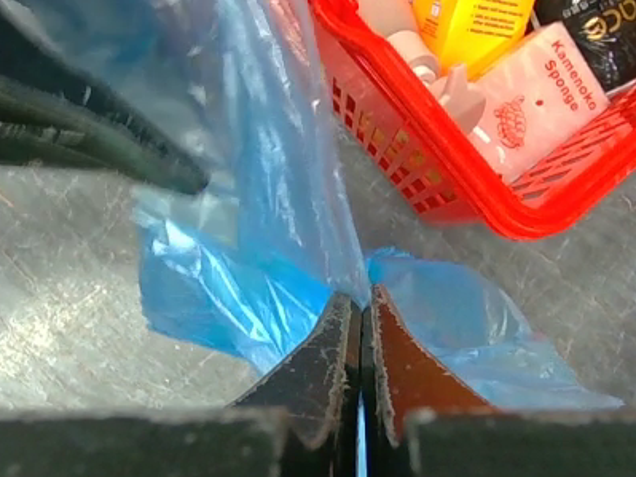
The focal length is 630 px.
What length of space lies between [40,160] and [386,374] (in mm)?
142

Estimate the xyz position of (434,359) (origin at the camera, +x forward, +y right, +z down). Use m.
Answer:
(0.096, 0.018, 0.019)

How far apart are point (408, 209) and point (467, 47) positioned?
0.152m

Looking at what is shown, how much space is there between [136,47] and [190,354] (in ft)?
1.140

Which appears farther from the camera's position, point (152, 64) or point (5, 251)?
point (5, 251)

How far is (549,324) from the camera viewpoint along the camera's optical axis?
0.506 m

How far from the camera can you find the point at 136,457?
0.033 m

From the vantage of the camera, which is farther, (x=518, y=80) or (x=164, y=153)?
(x=518, y=80)

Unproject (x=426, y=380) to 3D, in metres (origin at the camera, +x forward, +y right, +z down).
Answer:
(0.088, 0.015, 0.020)

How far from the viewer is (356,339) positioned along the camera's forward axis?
4.31 inches

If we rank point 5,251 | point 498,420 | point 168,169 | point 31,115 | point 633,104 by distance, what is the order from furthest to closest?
point 5,251 > point 633,104 > point 168,169 > point 31,115 > point 498,420

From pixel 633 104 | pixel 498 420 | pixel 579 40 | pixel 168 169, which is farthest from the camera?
pixel 579 40

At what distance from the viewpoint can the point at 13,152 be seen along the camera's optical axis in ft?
0.606

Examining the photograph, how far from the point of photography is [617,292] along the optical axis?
1.678 ft

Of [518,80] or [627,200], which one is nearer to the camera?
[518,80]

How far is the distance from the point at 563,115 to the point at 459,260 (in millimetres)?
153

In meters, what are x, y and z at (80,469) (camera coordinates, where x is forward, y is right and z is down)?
(0.033, -0.012, 0.012)

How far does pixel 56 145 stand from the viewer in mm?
180

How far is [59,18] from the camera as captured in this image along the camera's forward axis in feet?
0.600

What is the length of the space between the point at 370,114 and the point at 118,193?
0.228m

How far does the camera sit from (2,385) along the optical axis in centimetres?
48.9

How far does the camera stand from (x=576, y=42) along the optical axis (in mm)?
424

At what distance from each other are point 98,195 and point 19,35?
0.382 metres
